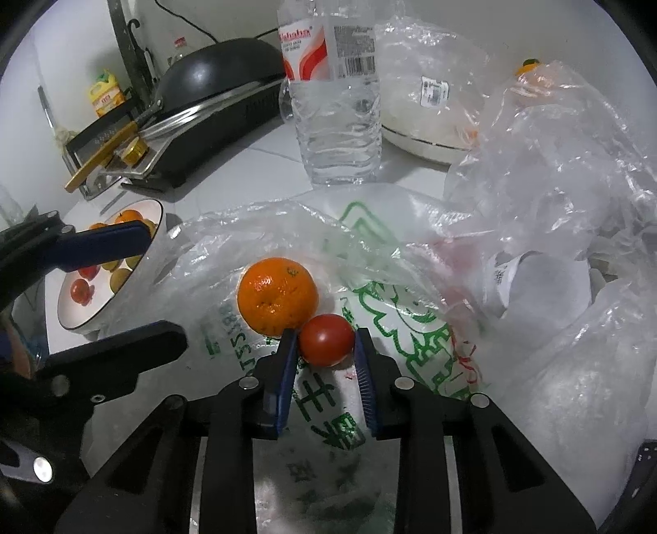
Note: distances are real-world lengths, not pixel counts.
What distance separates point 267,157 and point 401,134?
0.577ft

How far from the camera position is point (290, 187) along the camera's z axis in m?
0.249

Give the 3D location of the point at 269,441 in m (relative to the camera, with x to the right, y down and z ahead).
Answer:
(-0.030, 0.091, 0.108)

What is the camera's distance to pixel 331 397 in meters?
0.120

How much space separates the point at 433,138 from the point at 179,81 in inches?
16.46

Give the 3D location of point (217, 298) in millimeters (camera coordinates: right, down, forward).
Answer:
(-72, 20, 158)

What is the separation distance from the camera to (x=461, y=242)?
9.3 centimetres

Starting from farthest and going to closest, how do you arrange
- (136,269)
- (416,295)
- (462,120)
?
(462,120)
(136,269)
(416,295)

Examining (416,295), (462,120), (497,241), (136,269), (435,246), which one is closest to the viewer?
(497,241)

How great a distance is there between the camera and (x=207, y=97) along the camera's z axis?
0.308 metres

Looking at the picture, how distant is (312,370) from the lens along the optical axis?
0.132 m

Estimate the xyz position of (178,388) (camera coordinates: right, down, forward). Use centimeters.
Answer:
(-9.5, 7.8, 13.0)

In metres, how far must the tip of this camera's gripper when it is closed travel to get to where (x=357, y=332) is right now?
0.021

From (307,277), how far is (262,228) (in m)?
0.047

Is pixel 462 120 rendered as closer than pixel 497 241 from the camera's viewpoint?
No

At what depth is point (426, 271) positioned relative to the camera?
4.27 inches

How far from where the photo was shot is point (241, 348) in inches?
5.72

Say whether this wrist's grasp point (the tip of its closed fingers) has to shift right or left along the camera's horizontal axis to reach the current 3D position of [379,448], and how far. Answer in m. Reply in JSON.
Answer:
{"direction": "right", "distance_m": 0.026}

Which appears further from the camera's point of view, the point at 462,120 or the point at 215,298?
the point at 462,120

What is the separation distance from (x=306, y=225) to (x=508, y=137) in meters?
0.126

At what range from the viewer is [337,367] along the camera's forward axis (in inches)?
5.15

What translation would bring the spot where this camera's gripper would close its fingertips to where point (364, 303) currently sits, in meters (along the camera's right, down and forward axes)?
(0.023, -0.015, 0.023)

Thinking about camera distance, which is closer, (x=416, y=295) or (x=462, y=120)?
(x=416, y=295)

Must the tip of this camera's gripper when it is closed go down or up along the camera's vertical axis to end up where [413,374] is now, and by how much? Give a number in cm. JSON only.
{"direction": "down", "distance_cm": 2.0}

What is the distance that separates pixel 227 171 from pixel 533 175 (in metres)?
0.329

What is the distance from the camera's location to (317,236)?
155mm

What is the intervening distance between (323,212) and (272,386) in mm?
108
